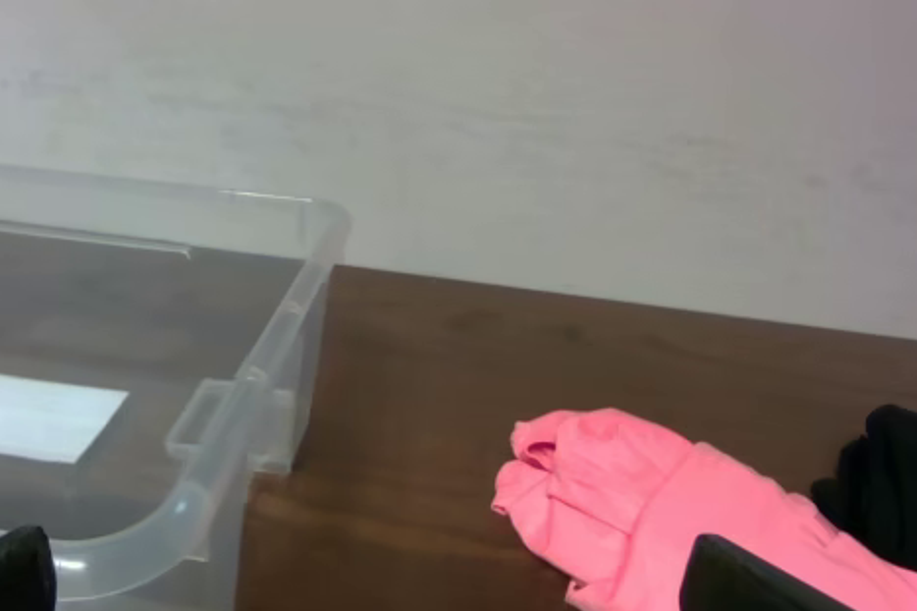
How deep is the garment located at (912, 494) relative to the fingertips, in the gripper's pointing direction in m? Just the number.
Answer:
0.185
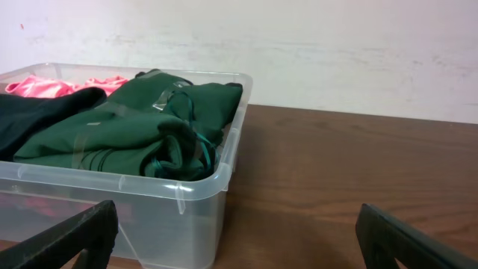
How deep is the container located at (169, 209) relative to the fingertips, in the gripper's pointing direction in m? Just the number.
Answer:
0.068
